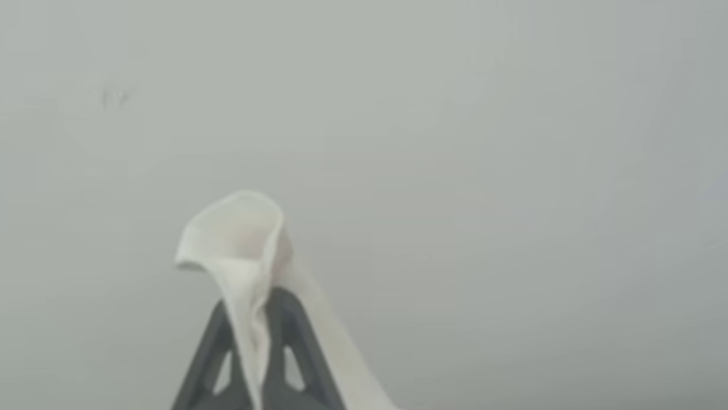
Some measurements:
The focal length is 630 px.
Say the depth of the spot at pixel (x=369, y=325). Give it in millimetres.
531 mm
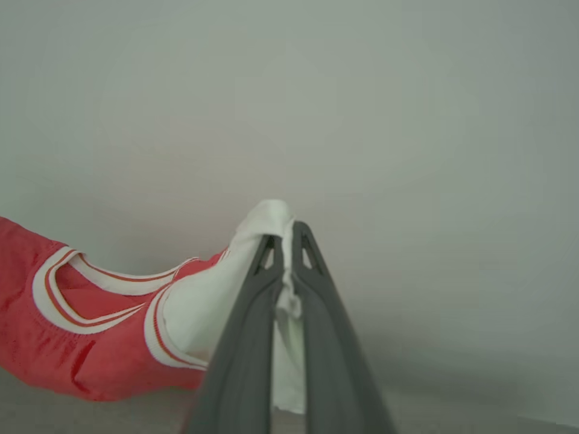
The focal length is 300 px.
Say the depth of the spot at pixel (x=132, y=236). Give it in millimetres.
407 mm
